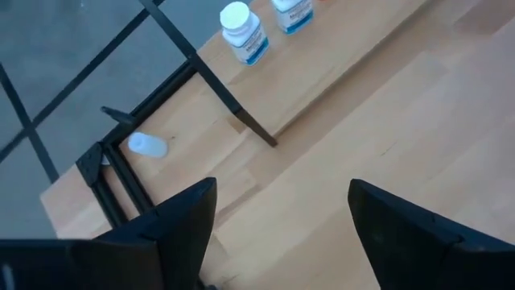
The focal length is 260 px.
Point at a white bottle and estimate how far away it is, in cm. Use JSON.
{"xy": [288, 17], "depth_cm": 35.7}
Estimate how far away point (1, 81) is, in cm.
196.5
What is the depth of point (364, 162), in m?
0.376
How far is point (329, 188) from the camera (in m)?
0.382
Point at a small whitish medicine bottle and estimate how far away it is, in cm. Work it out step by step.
Position in the image: (244, 35)
Opposite edges: (228, 42), (260, 21)
Size in the image = sqrt((260 - 228)^2 + (42 - 21)^2) = 38 px
True size ≈ 5.0 cm
Depth = focal length * true size / size in the image = 260 * 5.0 / 38 = 34.2 cm
